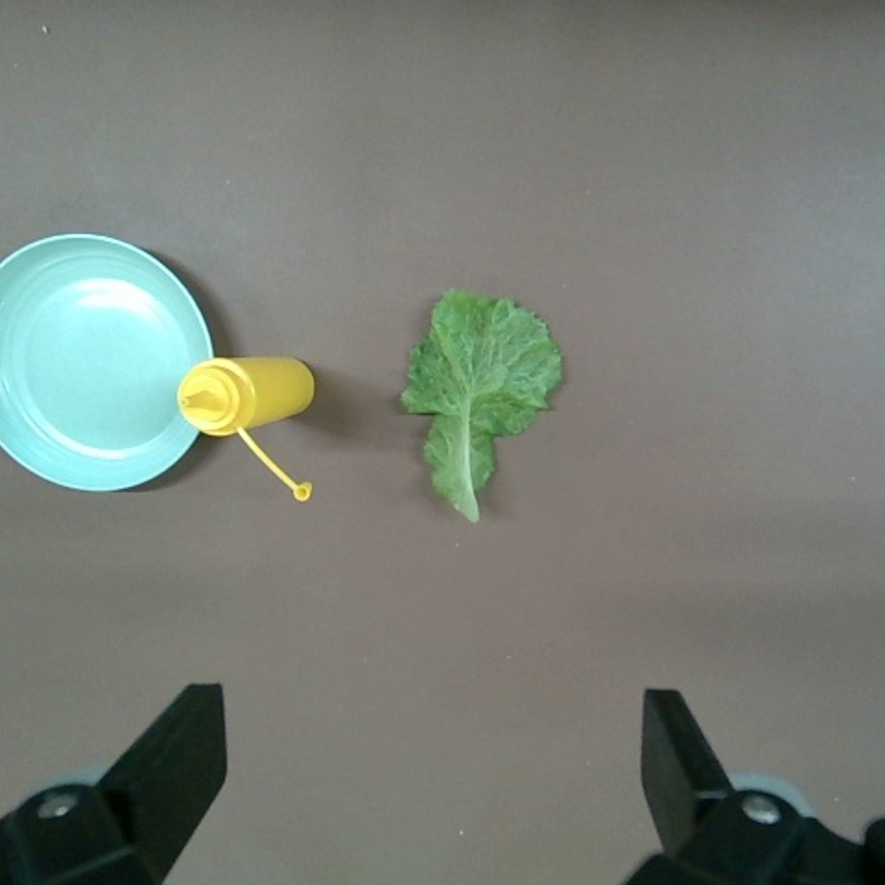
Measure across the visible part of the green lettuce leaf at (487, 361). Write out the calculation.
Actual size ~ 13.9 cm
Edges: (426, 460), (521, 308)
Size in the image = sqrt((521 - 426)**2 + (460 - 308)**2) = 179 px
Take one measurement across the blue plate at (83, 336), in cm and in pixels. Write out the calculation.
Actual size ~ 19.6 cm
Edges: (62, 484), (106, 239)
Size in the image = sqrt((106 - 62)**2 + (484 - 239)**2) = 249 px
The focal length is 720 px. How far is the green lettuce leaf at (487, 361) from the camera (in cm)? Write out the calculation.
Depth = focal length * actual size / size in the image = 720 * 13.9 / 179 = 55.9 cm
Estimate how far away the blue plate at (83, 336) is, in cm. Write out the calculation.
Depth = focal length * actual size / size in the image = 720 * 19.6 / 249 = 56.7 cm
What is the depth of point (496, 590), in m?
0.59
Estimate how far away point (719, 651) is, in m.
0.59
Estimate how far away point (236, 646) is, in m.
0.61
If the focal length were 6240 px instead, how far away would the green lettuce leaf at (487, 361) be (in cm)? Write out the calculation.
Depth = focal length * actual size / size in the image = 6240 * 13.9 / 179 = 484.6 cm
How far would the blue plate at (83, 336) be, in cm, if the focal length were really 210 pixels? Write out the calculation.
Depth = focal length * actual size / size in the image = 210 * 19.6 / 249 = 16.5 cm
